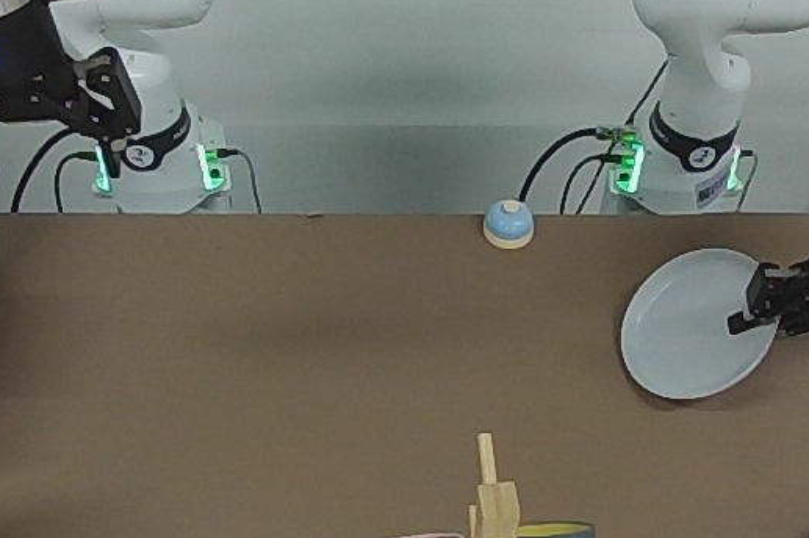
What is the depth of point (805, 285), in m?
0.981
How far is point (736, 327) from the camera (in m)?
1.059
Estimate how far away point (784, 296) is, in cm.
100.3
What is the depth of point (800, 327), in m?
1.051
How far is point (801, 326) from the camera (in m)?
1.051
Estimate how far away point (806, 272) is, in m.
0.971
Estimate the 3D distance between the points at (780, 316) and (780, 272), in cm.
8.3
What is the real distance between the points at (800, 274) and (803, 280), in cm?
0.7
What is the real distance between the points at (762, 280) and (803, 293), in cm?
4.7
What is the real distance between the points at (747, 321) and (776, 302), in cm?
4.2
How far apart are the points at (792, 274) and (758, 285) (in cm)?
3.6
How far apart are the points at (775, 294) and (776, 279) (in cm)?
4.2
